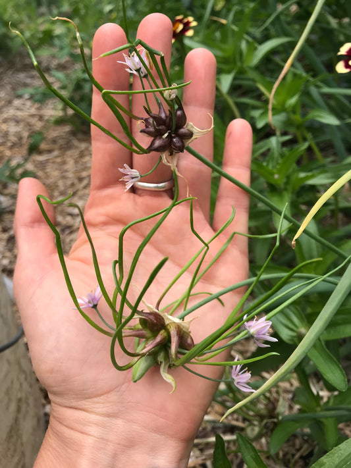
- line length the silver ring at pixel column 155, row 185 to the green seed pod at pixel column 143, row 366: 4 in
